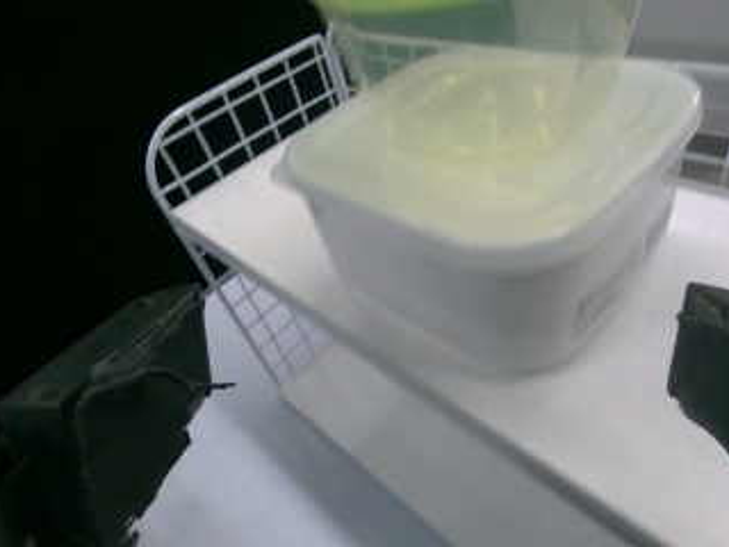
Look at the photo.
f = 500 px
Work out how far the container @ (495, 206) is from pixel (607, 358).
Answer: 7.1 cm
Which sits in front relative to the camera, the container @ (495, 206) or pixel (427, 516)?
Answer: the container @ (495, 206)
Please identify which of pixel (415, 422) and pixel (431, 384) is nearest the camera.
Answer: pixel (431, 384)
How much farther into the scene does pixel (260, 497) lie than pixel (607, 358)?
Answer: 21.9 cm
